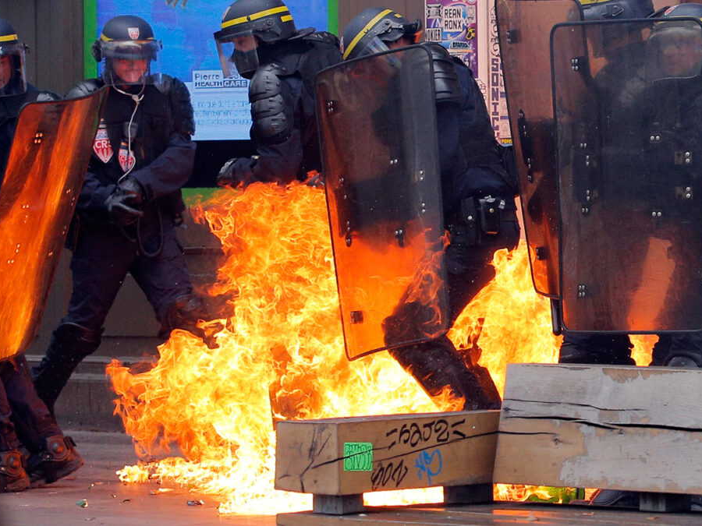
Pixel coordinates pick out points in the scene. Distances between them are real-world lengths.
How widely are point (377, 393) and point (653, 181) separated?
200cm

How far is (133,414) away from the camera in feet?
42.9

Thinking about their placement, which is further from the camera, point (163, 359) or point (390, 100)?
point (163, 359)

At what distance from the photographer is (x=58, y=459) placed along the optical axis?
11.1 metres

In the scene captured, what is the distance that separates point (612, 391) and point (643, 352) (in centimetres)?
476

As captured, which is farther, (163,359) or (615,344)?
(163,359)

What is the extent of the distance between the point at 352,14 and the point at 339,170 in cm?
492

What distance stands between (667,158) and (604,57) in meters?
0.41

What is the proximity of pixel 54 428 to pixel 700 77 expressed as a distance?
4.02 metres

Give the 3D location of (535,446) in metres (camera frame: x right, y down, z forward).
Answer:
(0.48, 0.48, 6.60)

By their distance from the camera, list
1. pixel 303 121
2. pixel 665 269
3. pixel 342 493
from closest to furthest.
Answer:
pixel 342 493
pixel 665 269
pixel 303 121

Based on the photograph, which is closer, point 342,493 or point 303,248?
point 342,493

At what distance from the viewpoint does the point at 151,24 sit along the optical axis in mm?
14981

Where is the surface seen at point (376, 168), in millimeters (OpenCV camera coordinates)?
(90, -335, 9047)

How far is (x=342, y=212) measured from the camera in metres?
9.37

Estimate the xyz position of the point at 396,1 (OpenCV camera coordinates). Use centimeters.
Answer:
(25, -143, 1389)

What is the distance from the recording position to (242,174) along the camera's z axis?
10.5 m

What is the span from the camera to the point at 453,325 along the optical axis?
9751 mm

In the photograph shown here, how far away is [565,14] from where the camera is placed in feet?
29.4

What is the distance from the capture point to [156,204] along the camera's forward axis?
39.1ft

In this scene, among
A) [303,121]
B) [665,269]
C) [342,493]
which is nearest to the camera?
[342,493]

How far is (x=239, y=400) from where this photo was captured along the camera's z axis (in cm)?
1049

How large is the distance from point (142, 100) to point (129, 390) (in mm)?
2399
